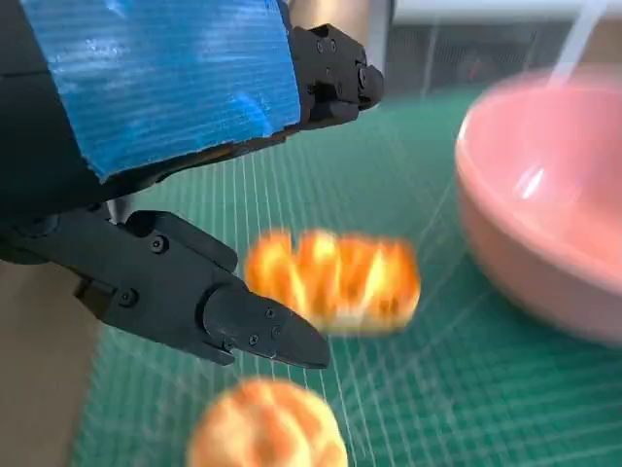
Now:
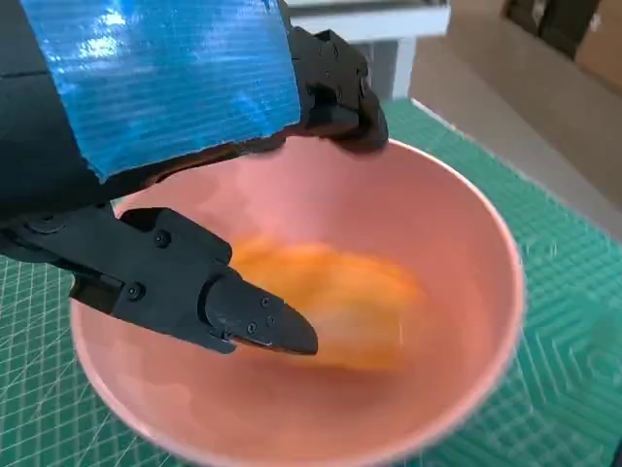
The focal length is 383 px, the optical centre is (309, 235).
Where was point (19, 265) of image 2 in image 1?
[281, 166]
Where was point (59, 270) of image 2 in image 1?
[315, 175]
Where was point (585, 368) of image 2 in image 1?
out of view
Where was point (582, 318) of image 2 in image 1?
out of view
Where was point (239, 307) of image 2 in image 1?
on the gripper
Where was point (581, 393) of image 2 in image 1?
out of view
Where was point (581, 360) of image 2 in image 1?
out of view
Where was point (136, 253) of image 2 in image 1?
on the gripper
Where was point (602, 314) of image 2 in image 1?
out of view
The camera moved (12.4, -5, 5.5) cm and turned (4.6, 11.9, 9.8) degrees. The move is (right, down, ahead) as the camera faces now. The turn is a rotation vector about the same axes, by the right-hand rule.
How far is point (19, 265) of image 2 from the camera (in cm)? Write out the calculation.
Match in image 1: (281, 166)
Lens distortion: small
With the camera's turn undone = (281, 166) rotated by (-4.6, -11.9, -9.8) degrees = (190, 208)
Disparity in x = 190 - 19 = 171 px
Pixels from centre = 190 - 309 = -119 px
Depth = (focal length × move right - pixels from centre × move ahead) / disparity = (383 × 12.4 - (-119) × 5.5) / 171 = (4749.2 - (-654.5)) / 171 = 5403.7 / 171 = 31.6 cm
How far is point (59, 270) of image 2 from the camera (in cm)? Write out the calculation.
Match in image 1: (315, 175)
Lens distortion: small
With the camera's turn undone = (315, 175) rotated by (-4.6, -11.9, -9.8) degrees = (227, 212)
Disparity in x = 227 - 59 = 168 px
Pixels from centre = 227 - 309 = -82 px
Depth = (focal length × move right - pixels from centre × move ahead) / disparity = (383 × 12.4 - (-82) × 5.5) / 168 = (4749.2 - (-451)) / 168 = 5200.2 / 168 = 31.0 cm
